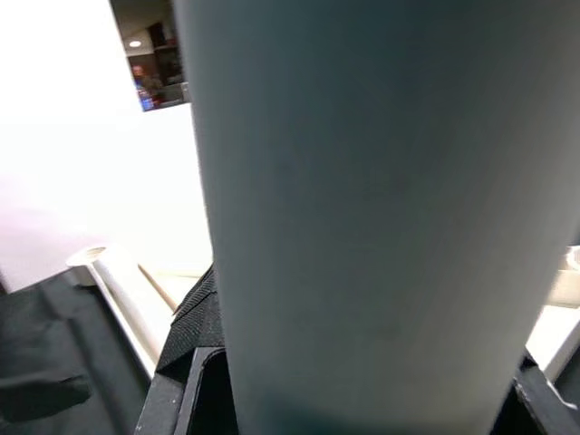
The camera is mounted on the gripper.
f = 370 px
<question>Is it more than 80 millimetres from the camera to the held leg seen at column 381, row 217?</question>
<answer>nope</answer>
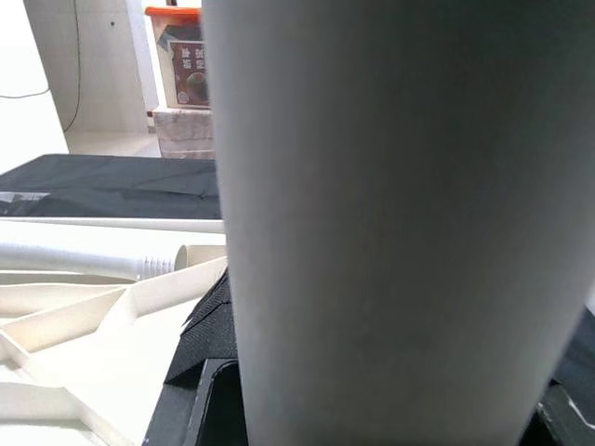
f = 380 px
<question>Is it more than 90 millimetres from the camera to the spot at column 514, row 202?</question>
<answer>nope</answer>
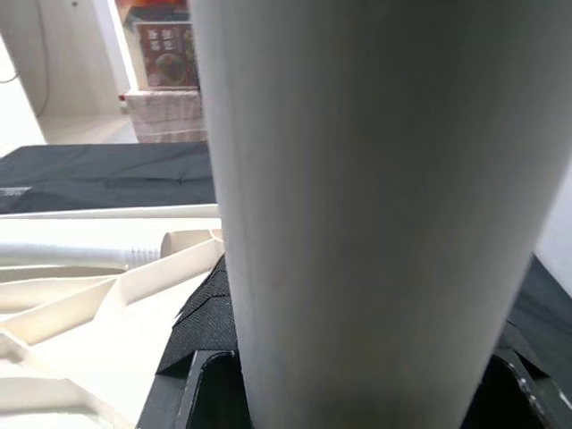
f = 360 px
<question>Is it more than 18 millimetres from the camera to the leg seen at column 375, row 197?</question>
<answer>yep</answer>
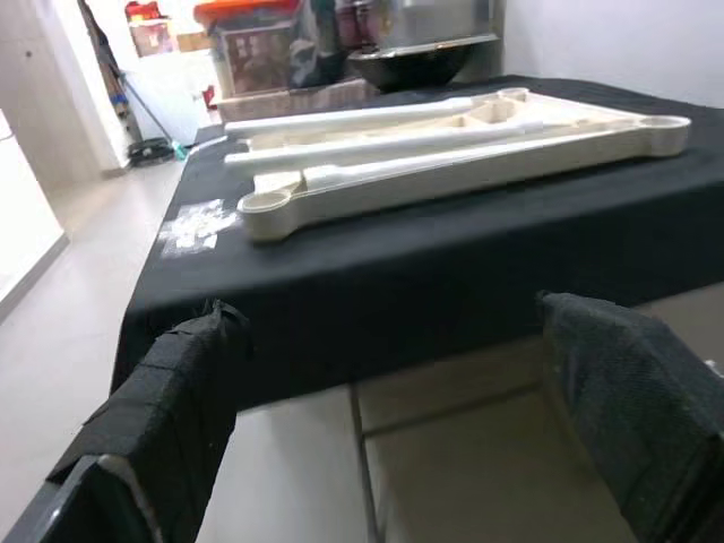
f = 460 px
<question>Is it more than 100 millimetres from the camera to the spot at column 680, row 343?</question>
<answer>nope</answer>
